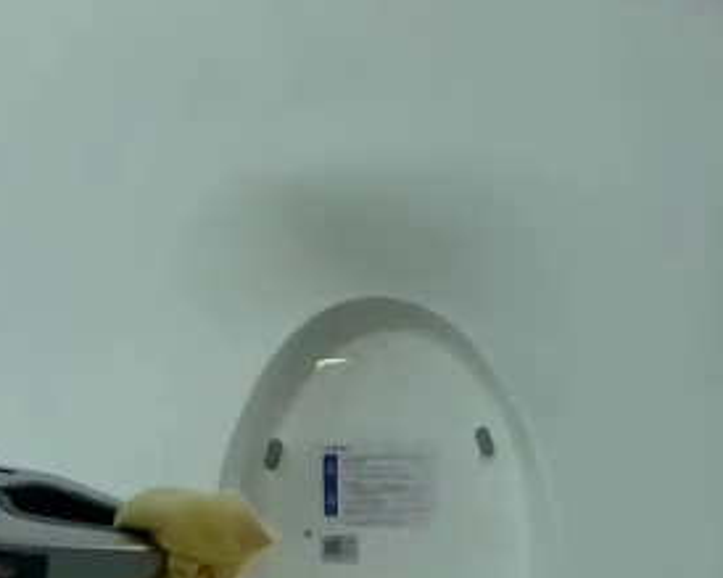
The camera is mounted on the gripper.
Which is nearer to us in this shot, point (418, 523) or point (447, 241)? Point (418, 523).
distance from camera to point (241, 452)? 42.6 centimetres.
Depth of point (32, 296) from the viewer? 50.3 centimetres.
Depth of point (563, 157) from the viewer? 56.1 centimetres.
If I drew a straight line from point (418, 523) to point (600, 563), how long would it be? 43.3 centimetres.
How far away does point (600, 563) sit from the point where this was shot? 53.3 centimetres.
